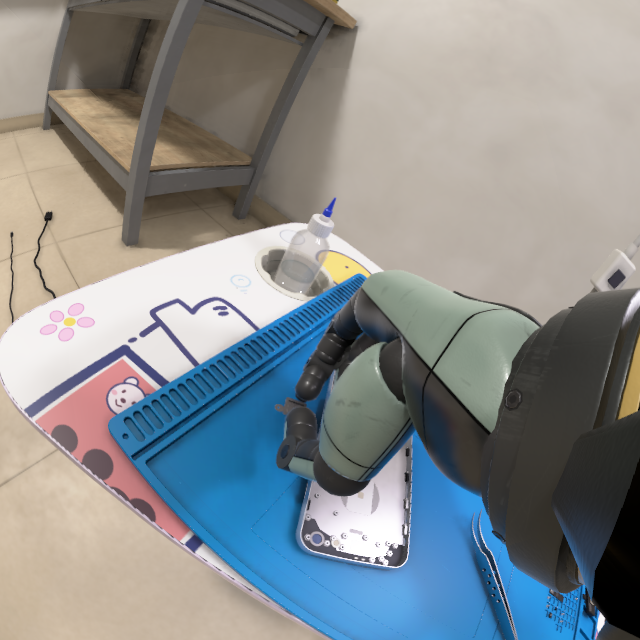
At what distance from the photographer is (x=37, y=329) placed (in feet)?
0.48

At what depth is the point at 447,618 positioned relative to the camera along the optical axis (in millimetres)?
124

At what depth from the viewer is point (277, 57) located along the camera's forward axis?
3.149 ft

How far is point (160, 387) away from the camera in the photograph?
0.552ft

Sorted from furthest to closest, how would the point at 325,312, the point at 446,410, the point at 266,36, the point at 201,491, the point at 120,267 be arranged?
the point at 266,36
the point at 120,267
the point at 325,312
the point at 201,491
the point at 446,410

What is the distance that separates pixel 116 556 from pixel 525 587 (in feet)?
1.84

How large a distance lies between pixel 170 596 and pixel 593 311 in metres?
0.61

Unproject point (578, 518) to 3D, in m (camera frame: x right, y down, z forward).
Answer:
(0.020, 0.015, 0.015)

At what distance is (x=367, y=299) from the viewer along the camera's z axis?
12.3 centimetres

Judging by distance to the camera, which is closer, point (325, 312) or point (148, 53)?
point (325, 312)

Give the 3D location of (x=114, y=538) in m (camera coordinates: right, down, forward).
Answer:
(-0.341, 0.363, 0.368)

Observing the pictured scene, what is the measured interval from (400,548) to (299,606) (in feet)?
0.23

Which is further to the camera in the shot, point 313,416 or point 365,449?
point 313,416

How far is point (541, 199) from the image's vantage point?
72.9 centimetres

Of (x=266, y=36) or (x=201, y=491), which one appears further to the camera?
(x=266, y=36)

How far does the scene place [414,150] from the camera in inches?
34.62

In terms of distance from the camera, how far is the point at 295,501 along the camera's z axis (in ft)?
0.50

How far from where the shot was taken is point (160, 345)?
0.19 metres

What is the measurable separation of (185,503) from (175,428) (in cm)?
4.1

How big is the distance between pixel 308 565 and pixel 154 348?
0.509 ft

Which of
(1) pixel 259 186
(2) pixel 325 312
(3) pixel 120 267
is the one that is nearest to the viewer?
(2) pixel 325 312

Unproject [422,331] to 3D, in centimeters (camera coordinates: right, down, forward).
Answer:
(2.6, 0.3, 8.0)

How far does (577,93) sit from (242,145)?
1261mm
